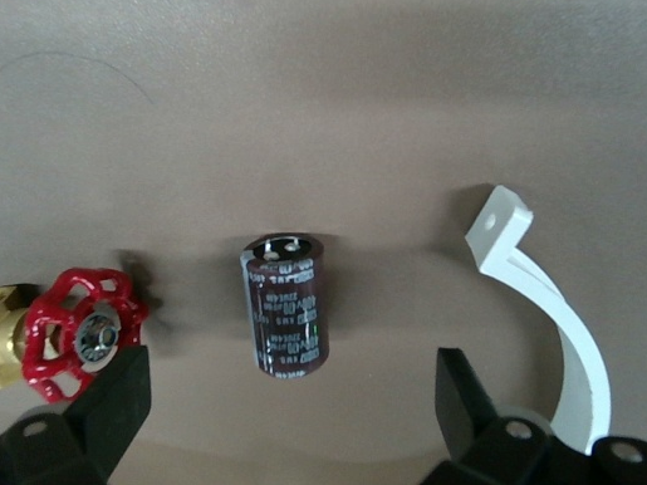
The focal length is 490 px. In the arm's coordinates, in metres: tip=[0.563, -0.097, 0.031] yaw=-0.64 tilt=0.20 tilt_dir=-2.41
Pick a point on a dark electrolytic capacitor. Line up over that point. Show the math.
Dark electrolytic capacitor: at (285, 304)
Spot straight below the gripper: (295, 355)
Error right in the image ~ -0.003 m
Error up in the image ~ 0.021 m
Image right, in the arm's axes = (cos(yaw), sin(yaw)) = (cos(-0.64), sin(-0.64)) = (0.802, -0.597)
Image up, in the arm's axes = (-sin(yaw), cos(yaw)) = (0.597, 0.802)
Move = error right * image right + error up * image up = -0.003 * (0.802, -0.597) + 0.021 * (0.597, 0.802) = (0.010, 0.019) m
New position = tip + move = (0.563, -0.097) + (0.010, 0.019) = (0.573, -0.078) m
Distance to move = sqrt(0.010**2 + 0.019**2) = 0.021 m
Lined up before moving (within 0.02 m)? 0.021 >= 0.02, so no
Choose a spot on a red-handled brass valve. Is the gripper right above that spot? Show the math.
Red-handled brass valve: at (63, 332)
Spot straight below the gripper: (295, 355)
Error right in the image ~ -0.078 m
Error up in the image ~ 0.016 m
Image right, in the arm's axes = (cos(yaw), sin(yaw)) = (cos(-0.64), sin(-0.64)) = (0.802, -0.597)
Image up, in the arm's axes = (-sin(yaw), cos(yaw)) = (0.597, 0.802)
Move = error right * image right + error up * image up = -0.078 * (0.802, -0.597) + 0.016 * (0.597, 0.802) = (-0.053, 0.059) m
New position = tip + move = (0.563, -0.097) + (-0.053, 0.059) = (0.510, -0.038) m
Distance to move = sqrt((-0.053)**2 + 0.059**2) = 0.079 m
Lined up (within 0.02 m)? 0.079 >= 0.02, so no
